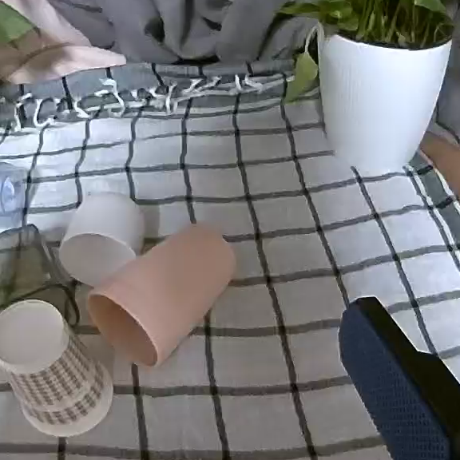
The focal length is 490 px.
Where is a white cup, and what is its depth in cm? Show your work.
Position in the image: (105, 231)
Edges: (82, 282), (125, 195)
Size in pixels = √((125 - 82)² + (282 - 195)²) = 97 px
Real size ≈ 8.5 cm
Distance from the camera = focal length × real size / size in pixels = 490 × 8.5 / 97 = 42.9 cm
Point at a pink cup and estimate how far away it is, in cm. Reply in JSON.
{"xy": [149, 306], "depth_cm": 32.7}
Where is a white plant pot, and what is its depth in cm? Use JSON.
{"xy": [380, 93], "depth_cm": 42.6}
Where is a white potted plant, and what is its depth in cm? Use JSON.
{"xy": [384, 17], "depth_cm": 44.1}
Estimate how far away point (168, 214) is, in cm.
48.7
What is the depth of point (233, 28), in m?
0.573
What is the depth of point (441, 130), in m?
0.525
